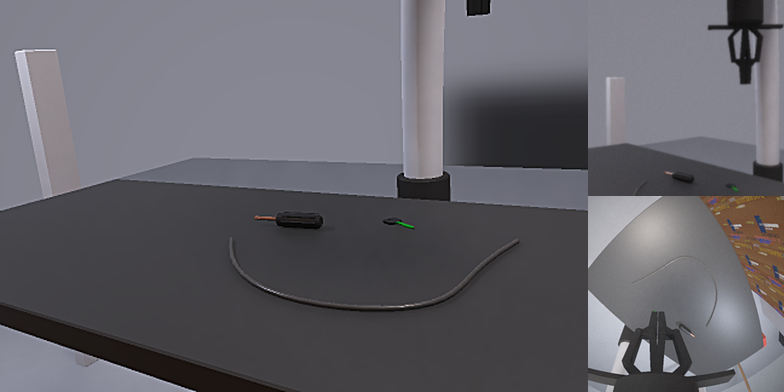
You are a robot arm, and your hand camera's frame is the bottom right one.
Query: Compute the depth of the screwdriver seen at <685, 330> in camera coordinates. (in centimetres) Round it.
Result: Approximately 50 cm.
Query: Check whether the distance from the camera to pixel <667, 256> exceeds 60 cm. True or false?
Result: False.
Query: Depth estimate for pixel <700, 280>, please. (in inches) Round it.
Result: Approximately 17 in.
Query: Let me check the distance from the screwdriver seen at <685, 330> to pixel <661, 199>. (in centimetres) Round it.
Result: Approximately 49 cm.
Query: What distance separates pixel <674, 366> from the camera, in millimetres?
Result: Approximately 2047 mm.
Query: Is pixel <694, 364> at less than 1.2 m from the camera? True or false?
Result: True.
